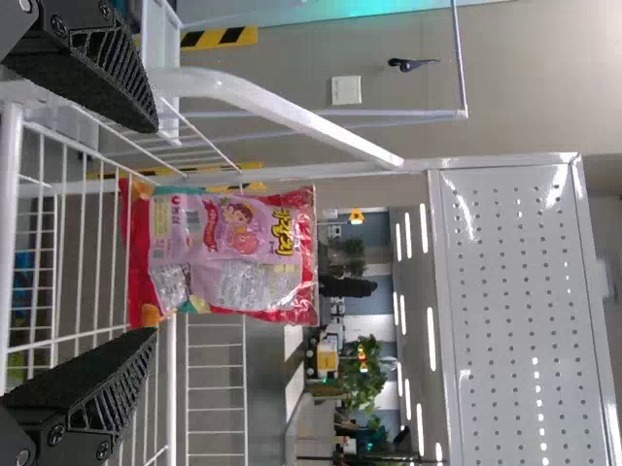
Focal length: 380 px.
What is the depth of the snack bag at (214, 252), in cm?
43.1
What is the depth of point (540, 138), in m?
1.446
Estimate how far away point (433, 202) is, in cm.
48.1
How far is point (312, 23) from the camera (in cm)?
163.8
